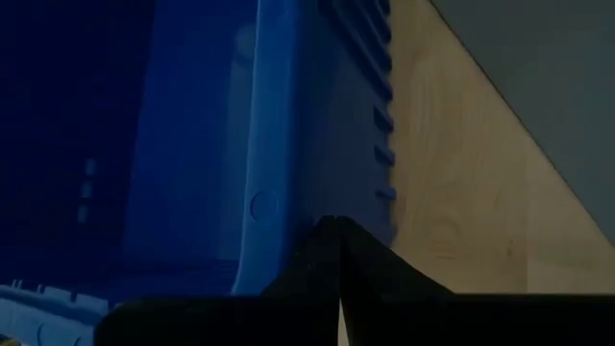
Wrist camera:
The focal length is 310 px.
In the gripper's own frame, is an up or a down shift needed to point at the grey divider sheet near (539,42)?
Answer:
up
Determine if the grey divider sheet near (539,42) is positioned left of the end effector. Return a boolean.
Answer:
false
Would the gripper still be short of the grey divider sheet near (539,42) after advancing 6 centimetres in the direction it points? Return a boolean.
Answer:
true
